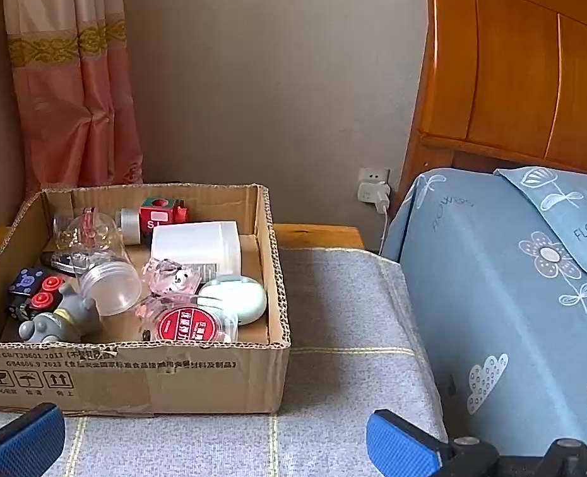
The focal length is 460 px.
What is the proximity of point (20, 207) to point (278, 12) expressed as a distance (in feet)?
2.46

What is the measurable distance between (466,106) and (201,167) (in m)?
0.70

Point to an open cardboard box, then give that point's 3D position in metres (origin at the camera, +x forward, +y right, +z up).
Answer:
[132,383], at (0.300, -0.110, -0.100)

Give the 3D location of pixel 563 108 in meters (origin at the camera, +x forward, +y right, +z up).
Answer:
(1.035, 0.704, 0.350)

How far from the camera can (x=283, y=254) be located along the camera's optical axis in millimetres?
519

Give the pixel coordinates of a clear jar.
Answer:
(107,282)

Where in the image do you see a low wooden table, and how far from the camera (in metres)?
(315,235), 0.562 metres

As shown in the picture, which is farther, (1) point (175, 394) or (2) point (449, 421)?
(2) point (449, 421)

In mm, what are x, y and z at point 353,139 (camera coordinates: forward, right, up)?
(1244, 164, 267)

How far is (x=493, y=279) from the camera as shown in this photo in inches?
29.25

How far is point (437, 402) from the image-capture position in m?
0.39

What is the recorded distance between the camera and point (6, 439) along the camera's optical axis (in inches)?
3.20

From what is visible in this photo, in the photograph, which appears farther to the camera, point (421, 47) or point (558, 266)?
point (421, 47)

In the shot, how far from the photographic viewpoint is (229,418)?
331 millimetres

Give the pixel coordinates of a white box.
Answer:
(199, 248)

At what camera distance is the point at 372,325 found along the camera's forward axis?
43.9cm

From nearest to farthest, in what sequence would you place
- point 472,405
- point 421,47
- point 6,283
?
point 6,283, point 472,405, point 421,47

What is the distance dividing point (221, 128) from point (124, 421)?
0.98 meters

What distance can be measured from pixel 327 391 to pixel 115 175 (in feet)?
2.55

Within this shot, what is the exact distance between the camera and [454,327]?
2.728 feet

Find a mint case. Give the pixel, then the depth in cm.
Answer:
(237, 298), 38.4 cm

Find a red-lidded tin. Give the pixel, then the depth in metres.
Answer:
(192, 325), 0.338 metres

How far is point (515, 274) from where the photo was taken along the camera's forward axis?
75.2 centimetres
